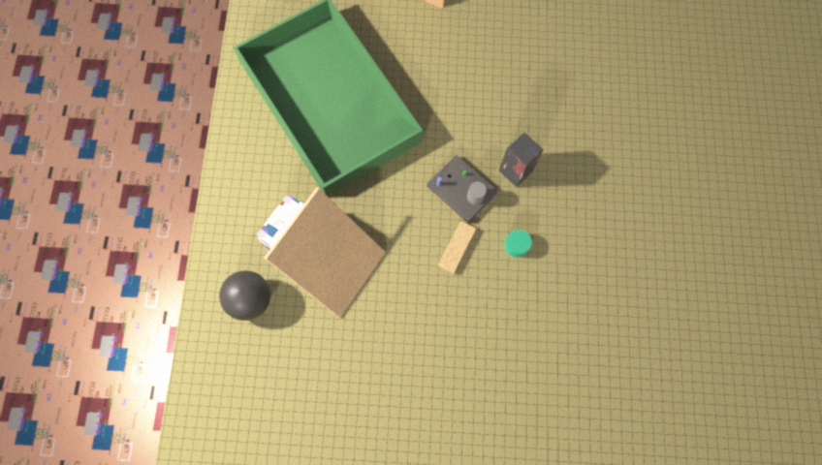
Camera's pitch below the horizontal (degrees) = 73
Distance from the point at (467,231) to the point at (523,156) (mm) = 131
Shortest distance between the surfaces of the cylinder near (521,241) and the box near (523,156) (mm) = 71
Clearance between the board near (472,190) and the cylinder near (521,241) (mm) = 55
